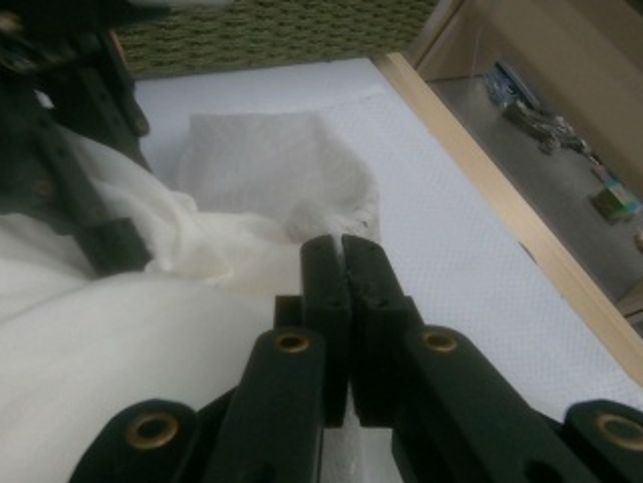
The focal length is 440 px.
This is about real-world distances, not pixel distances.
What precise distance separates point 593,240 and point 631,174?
0.532 metres

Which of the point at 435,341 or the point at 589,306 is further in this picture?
the point at 589,306

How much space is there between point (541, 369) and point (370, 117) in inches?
10.18

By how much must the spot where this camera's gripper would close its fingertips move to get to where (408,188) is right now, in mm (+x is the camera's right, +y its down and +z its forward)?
(74, -53, 276)

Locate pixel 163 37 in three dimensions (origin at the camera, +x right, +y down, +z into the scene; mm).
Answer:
(-112, -145, 302)

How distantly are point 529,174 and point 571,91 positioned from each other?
533mm

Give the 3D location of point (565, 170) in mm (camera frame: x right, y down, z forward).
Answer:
(1181, -346, 2178)

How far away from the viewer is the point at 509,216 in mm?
470

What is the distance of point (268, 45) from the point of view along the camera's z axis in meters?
0.368

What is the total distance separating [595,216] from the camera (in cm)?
208.4

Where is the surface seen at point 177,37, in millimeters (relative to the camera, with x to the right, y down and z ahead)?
(-104, -148, 309)

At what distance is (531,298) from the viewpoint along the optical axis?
0.386m

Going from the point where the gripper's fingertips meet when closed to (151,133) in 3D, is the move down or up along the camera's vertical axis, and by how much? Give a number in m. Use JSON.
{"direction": "up", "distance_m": 0.083}

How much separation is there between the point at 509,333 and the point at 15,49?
35.5cm

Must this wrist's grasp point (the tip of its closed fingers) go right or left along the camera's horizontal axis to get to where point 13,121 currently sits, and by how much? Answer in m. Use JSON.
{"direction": "left", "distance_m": 0.095}

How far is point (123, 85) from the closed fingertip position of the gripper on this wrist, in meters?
0.134

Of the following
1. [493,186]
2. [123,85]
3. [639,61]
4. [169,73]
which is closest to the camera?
[123,85]

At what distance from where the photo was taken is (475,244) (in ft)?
1.277

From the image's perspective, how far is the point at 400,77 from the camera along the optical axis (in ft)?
1.687

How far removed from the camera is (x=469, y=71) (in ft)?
6.693

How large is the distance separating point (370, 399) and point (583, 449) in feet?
0.115

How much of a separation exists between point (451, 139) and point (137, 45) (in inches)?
13.35

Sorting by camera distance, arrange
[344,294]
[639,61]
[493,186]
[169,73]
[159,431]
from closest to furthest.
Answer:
[159,431], [344,294], [169,73], [493,186], [639,61]

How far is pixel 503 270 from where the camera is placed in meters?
0.388

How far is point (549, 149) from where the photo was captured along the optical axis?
219.0 centimetres

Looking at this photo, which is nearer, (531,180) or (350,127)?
(350,127)

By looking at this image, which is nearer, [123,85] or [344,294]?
[344,294]
